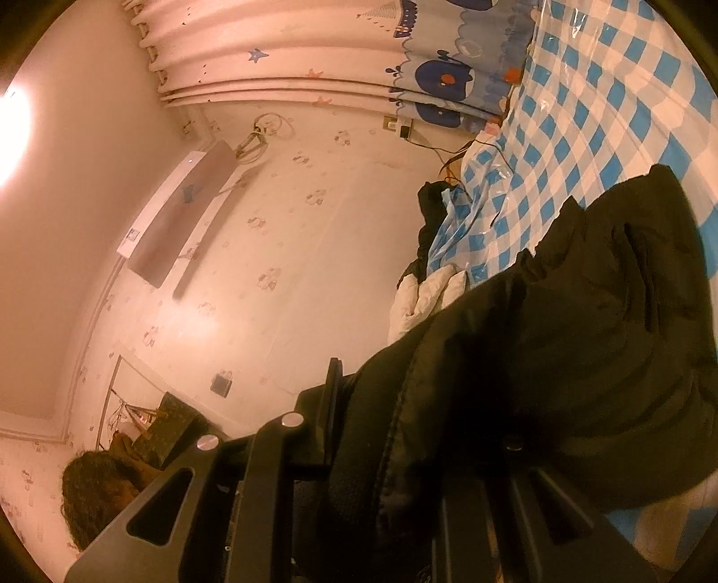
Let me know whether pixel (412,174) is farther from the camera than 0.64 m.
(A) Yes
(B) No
(A) Yes
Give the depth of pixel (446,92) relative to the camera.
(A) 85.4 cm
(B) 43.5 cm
(A) 85.4 cm
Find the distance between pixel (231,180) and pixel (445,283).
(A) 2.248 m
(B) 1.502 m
(B) 1.502 m
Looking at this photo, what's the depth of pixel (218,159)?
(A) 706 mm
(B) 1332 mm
(B) 1332 mm
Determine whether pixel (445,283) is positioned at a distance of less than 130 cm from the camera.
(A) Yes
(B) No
(A) Yes
